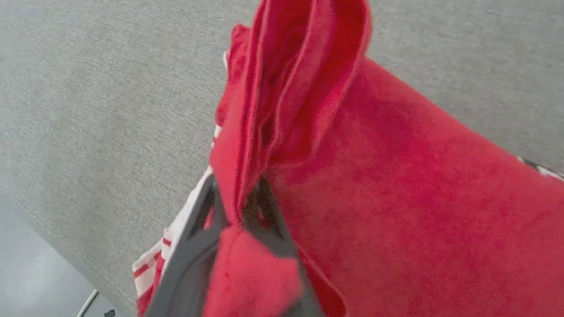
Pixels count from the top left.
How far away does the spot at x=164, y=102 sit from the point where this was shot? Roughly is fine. approximately 240 millimeters
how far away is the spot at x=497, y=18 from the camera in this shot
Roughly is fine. approximately 182 millimeters
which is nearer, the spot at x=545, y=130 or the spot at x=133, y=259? the spot at x=545, y=130
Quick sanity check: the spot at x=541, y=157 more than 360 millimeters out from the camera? no
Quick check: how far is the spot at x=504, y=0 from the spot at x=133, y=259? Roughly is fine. approximately 246 millimeters
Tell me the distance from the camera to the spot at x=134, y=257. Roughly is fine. approximately 223 millimeters
